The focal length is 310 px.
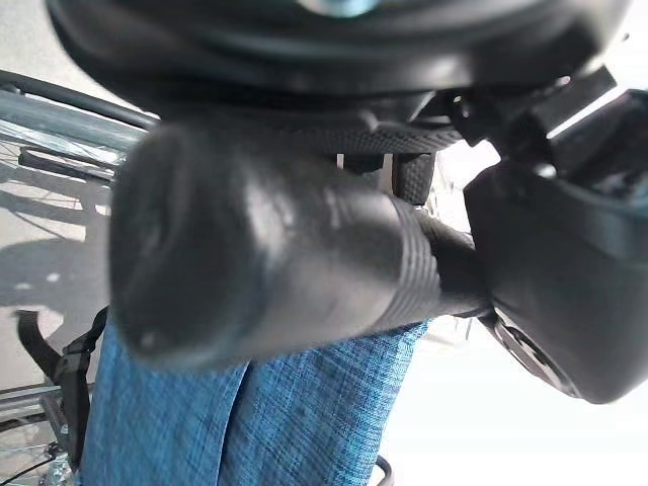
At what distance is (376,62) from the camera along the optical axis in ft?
0.16

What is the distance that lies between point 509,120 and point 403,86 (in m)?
0.02

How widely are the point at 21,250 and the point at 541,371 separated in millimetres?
758

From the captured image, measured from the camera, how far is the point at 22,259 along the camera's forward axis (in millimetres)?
535

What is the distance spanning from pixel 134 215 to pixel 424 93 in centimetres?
5.4

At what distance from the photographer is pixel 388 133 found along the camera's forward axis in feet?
0.23

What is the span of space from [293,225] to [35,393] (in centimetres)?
82.6

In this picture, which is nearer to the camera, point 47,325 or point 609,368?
point 609,368

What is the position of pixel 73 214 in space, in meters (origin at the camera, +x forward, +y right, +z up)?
(0.579, -0.502, 0.078)

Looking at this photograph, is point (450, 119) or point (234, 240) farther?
point (450, 119)

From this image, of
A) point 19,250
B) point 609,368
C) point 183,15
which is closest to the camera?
point 183,15

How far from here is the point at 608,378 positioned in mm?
63

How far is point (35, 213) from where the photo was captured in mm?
536

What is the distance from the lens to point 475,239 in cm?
7.4

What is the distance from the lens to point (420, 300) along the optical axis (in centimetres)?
7.0

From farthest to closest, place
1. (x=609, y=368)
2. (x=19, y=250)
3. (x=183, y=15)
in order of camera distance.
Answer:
1. (x=19, y=250)
2. (x=609, y=368)
3. (x=183, y=15)

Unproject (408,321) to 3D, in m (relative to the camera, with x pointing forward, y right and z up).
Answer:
(0.074, 0.017, -0.016)

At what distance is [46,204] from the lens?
1.786ft

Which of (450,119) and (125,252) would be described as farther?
(450,119)

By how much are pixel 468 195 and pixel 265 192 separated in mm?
49

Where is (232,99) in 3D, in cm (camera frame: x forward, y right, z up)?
(5.3, -1.8, 2.7)

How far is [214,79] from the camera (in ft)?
0.16
